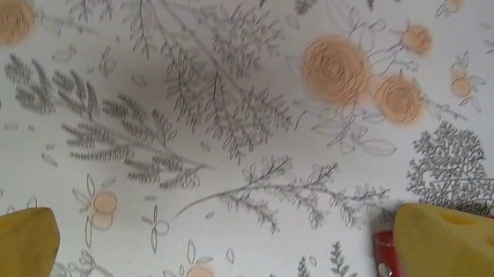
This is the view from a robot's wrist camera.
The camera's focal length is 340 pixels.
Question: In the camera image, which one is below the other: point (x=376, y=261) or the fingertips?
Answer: point (x=376, y=261)

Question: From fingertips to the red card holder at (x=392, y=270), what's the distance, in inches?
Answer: 1.8 inches

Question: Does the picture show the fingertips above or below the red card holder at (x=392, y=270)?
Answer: above

